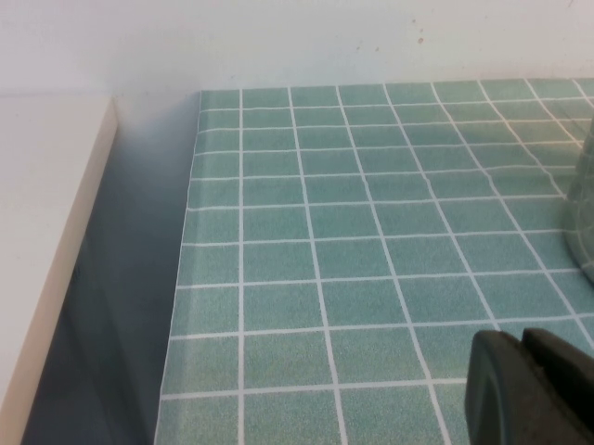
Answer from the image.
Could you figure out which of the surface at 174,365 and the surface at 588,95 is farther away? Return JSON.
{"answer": "surface at 588,95"}
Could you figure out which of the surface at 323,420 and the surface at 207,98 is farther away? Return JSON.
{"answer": "surface at 207,98"}
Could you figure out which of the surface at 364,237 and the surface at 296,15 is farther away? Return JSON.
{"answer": "surface at 296,15"}
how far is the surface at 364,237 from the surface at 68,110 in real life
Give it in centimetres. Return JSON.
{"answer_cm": 32.2}
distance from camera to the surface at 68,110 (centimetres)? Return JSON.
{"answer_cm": 52.8}
